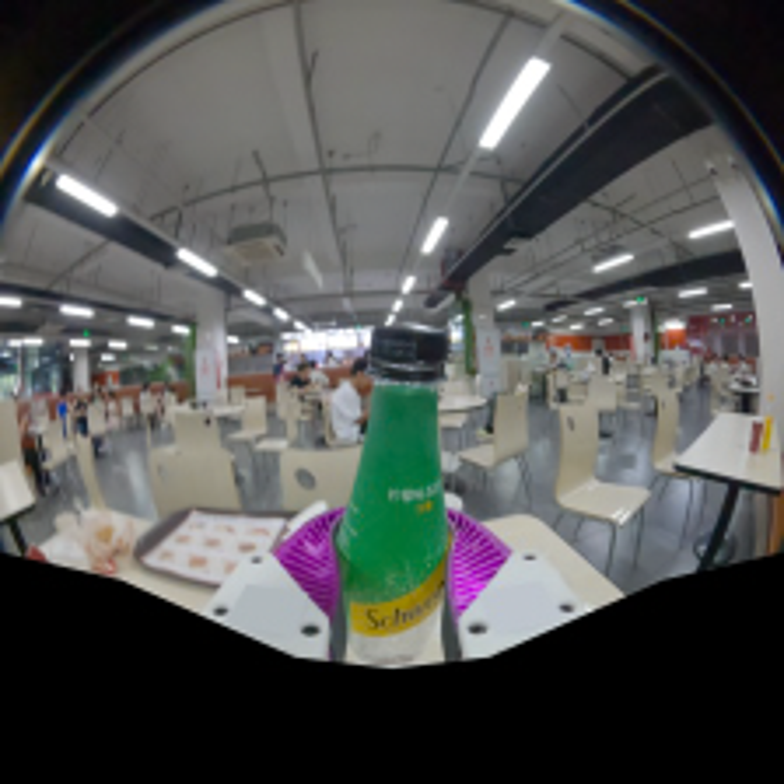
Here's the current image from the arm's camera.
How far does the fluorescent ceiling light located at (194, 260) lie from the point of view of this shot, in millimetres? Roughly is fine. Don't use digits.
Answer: three thousand three hundred forty-three millimetres
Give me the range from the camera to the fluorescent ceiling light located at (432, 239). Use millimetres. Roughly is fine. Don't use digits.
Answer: three thousand seven hundred fifty-six millimetres
